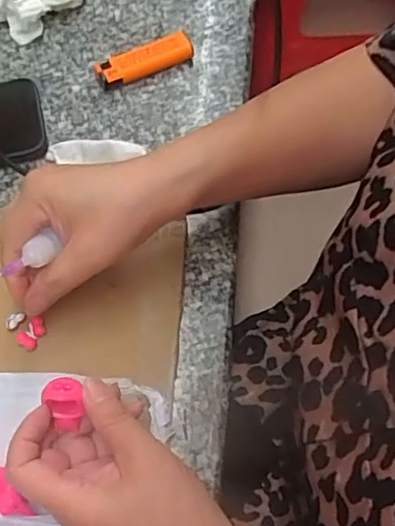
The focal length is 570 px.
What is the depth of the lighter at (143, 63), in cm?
47.3
